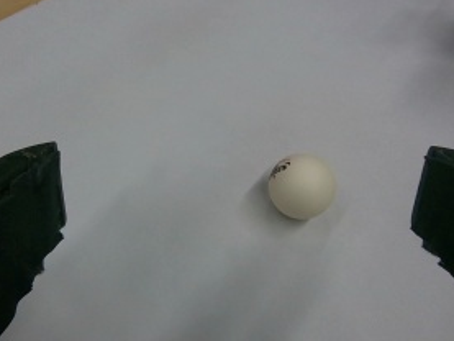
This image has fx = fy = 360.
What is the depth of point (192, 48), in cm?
33.3
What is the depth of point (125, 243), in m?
0.21
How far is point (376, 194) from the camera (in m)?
0.24
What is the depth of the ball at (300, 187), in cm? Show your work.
Physical size: about 3.9 cm
Edges: (267, 187), (335, 187)
Size in pixels = 335 - 267 = 68 px
Depth = focal length * physical size / size in pixels = 360 * 3.9 / 68 = 20.6 cm
